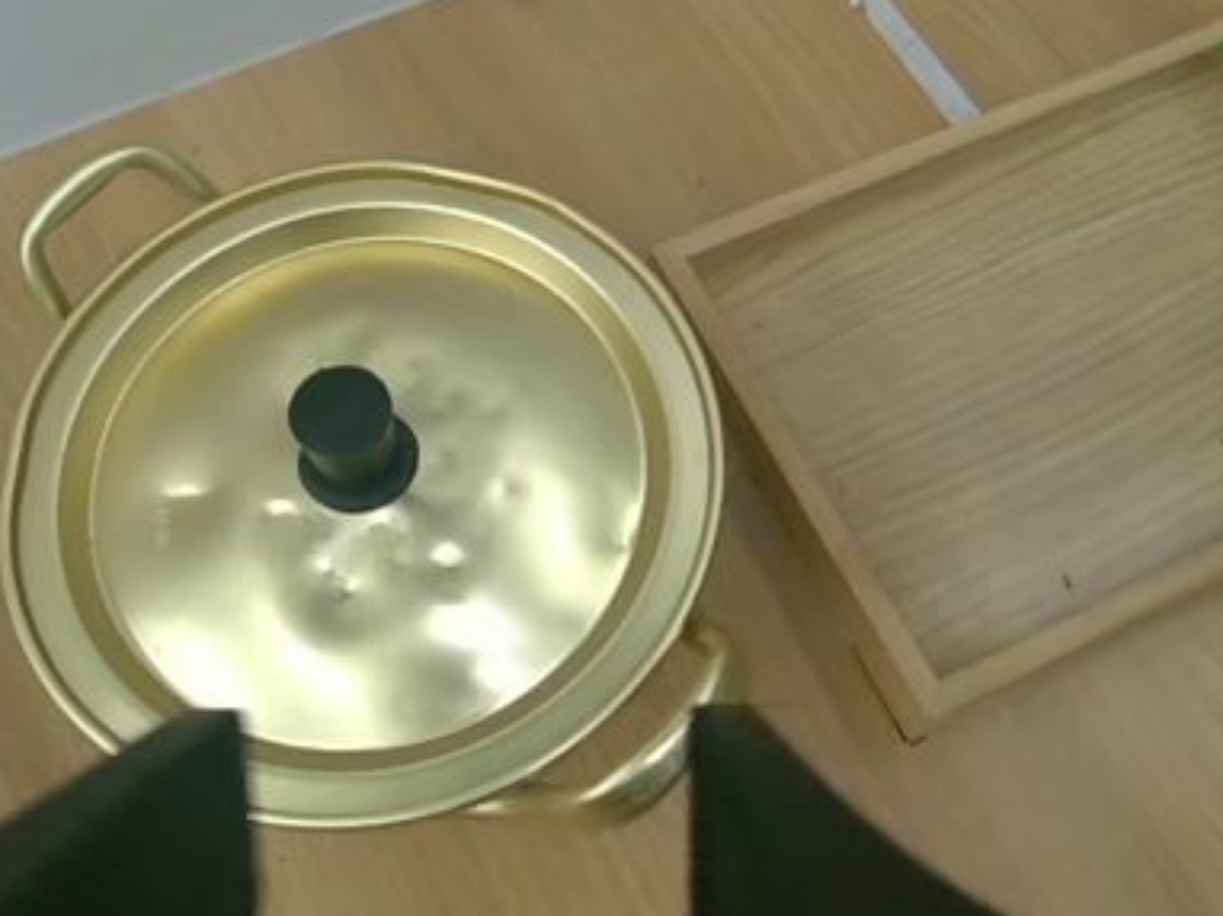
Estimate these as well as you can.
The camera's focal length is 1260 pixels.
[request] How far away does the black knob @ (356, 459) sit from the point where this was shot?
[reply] Approximately 0.269 m.
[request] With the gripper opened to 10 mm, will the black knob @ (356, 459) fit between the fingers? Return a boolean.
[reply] False
